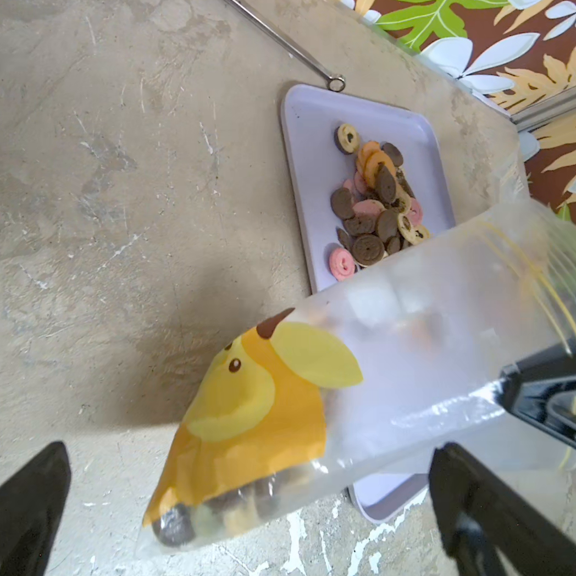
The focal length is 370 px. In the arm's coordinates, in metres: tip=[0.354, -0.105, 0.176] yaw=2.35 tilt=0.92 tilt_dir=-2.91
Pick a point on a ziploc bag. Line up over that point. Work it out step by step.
Ziploc bag: pixel (299, 405)
Where the gripper would land: (103, 411)
Offset right in the image ≈ 0.056 m
Offset up in the image ≈ 0.008 m
Image right, in the arm's axes = (cos(yaw), sin(yaw)) = (cos(2.35), sin(2.35)) = (-0.703, 0.711)
Image up, in the arm's axes = (-sin(yaw), cos(yaw)) = (-0.711, -0.703)
Move = offset right × image right + offset up × image up = 0.056 × (-0.703, 0.711) + 0.008 × (-0.711, -0.703) = (-0.045, 0.034) m
Goal = tip + move = (0.354, -0.105) + (-0.045, 0.034) = (0.309, -0.071) m
Length of the move = √((-0.045)² + 0.034²) = 0.056 m
Lined up already (within 0.02 m)? 0.056 ≥ 0.02, so no
